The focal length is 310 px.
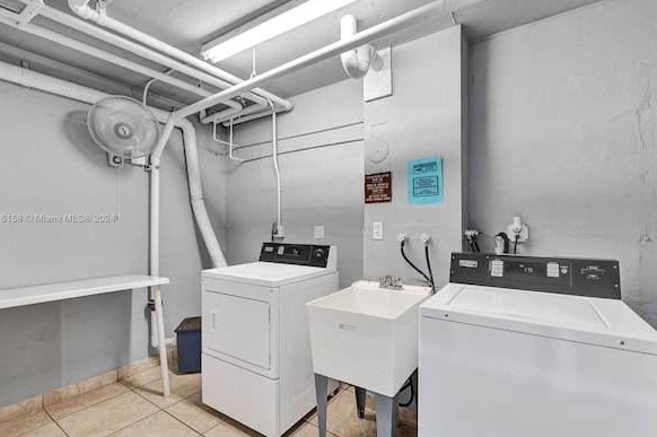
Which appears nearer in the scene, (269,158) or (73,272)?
(73,272)

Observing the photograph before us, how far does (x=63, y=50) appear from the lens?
218 centimetres

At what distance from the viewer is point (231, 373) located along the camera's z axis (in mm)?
2002

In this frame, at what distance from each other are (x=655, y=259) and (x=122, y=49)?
335cm

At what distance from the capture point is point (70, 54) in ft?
7.33

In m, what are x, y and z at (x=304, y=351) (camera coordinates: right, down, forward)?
(-0.16, 0.86, 2.01)

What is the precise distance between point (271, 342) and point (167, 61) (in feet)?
6.29

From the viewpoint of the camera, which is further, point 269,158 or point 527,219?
point 269,158

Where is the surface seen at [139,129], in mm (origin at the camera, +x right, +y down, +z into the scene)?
(-1442, -681, 2388)

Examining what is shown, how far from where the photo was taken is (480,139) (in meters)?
2.00

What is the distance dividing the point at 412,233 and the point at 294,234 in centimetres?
129

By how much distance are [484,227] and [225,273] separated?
5.59 ft

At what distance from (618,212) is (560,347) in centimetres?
107

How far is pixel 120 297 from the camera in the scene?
2.66 m

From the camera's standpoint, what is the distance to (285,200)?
304 cm

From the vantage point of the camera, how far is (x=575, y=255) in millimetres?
1685

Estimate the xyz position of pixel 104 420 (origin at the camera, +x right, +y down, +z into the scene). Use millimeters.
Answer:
(-1487, 1341, 2077)

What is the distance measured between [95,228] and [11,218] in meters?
0.48

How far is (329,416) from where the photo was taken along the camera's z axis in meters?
2.09

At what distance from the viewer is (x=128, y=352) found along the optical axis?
2699 mm

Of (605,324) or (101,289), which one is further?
(101,289)

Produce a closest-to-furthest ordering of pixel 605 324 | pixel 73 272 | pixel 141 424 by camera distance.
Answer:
pixel 605 324, pixel 141 424, pixel 73 272

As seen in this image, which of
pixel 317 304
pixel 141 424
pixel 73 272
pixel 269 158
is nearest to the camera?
pixel 317 304
